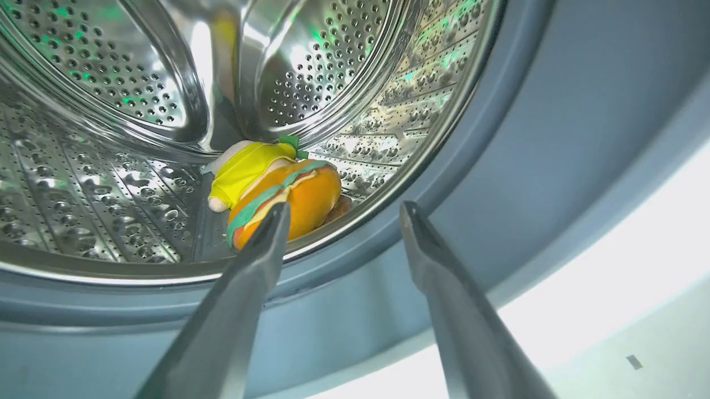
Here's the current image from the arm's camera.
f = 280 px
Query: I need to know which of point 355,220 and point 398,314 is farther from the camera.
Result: Point 355,220.
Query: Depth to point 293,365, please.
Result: 14.9cm.
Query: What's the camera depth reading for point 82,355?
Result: 14.1cm.
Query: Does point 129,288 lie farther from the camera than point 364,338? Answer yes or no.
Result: Yes.
